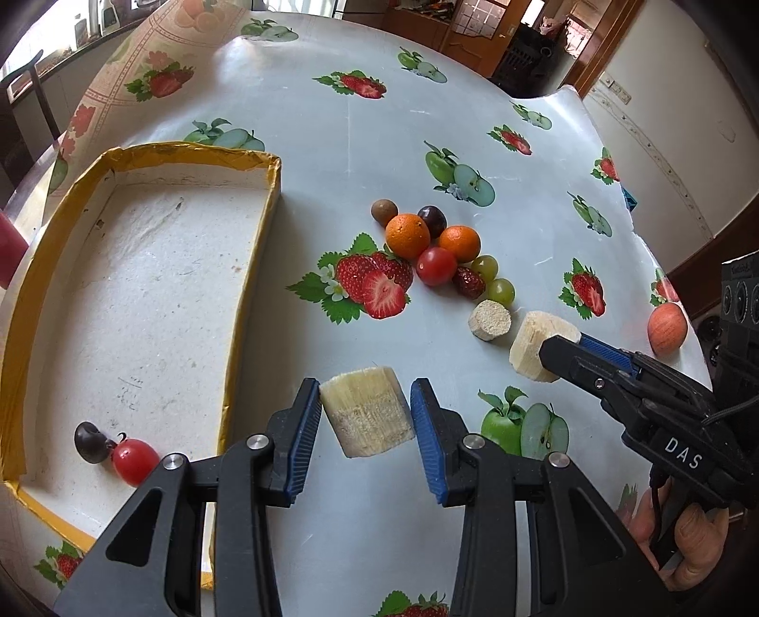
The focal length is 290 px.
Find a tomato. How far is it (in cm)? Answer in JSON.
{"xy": [436, 266], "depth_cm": 21.2}
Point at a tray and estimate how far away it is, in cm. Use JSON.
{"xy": [135, 281], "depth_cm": 17.2}
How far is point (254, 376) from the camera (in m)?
0.171
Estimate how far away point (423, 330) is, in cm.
21.2
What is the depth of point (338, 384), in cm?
10.7
